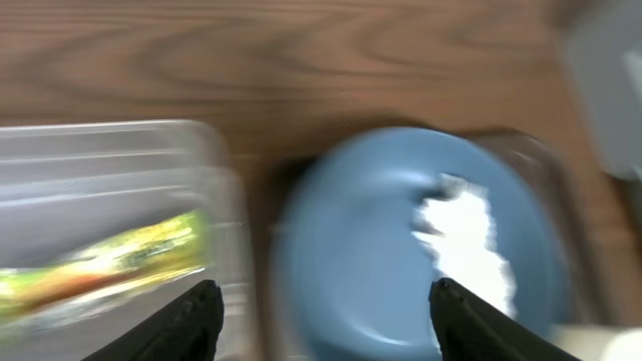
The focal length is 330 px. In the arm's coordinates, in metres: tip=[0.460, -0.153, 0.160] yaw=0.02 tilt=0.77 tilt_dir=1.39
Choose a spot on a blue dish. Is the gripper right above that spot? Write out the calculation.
Blue dish: at (355, 272)
Where the gripper would land: (286, 287)
Offset right in the picture ~ 0.057 m
Offset up in the picture ~ 0.011 m
Picture right, in the arm's axes = (cos(yaw), sin(yaw)) = (cos(0.02), sin(0.02)) = (1.000, 0.020)
Picture up, in the arm's axes = (-sin(yaw), cos(yaw)) = (-0.020, 1.000)
Move = offset right * picture right + offset up * picture up = 0.057 * (1.000, 0.020) + 0.011 * (-0.020, 1.000) = (0.057, 0.012) m
New position = tip + move = (0.460, -0.153) + (0.057, 0.012) = (0.517, -0.141) m
Length of the move = sqrt(0.057**2 + 0.012**2) = 0.058 m
Lined up (within 0.02 m)? 0.058 >= 0.02, so no
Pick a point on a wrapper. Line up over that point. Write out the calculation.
Wrapper: at (54, 295)
Where the gripper would land: (286, 287)
Offset right in the picture ~ -0.141 m
Offset up in the picture ~ -0.006 m
Picture right, in the arm's axes = (cos(yaw), sin(yaw)) = (cos(0.02), sin(0.02)) = (1.000, 0.020)
Picture up, in the arm's axes = (-sin(yaw), cos(yaw)) = (-0.020, 1.000)
Move = offset right * picture right + offset up * picture up = -0.141 * (1.000, 0.020) + (-0.006) * (-0.020, 1.000) = (-0.141, -0.009) m
New position = tip + move = (0.460, -0.153) + (-0.141, -0.009) = (0.319, -0.162) m
Length of the move = sqrt((-0.141)**2 + (-0.009)**2) = 0.141 m
Lined up before moving (within 0.02 m)? 0.141 >= 0.02, so no
